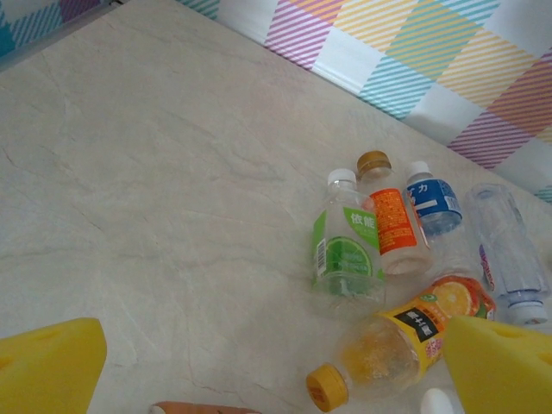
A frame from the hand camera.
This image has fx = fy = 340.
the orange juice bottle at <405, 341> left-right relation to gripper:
right
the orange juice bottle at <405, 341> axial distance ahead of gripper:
13.1 cm
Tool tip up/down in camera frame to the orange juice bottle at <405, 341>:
down
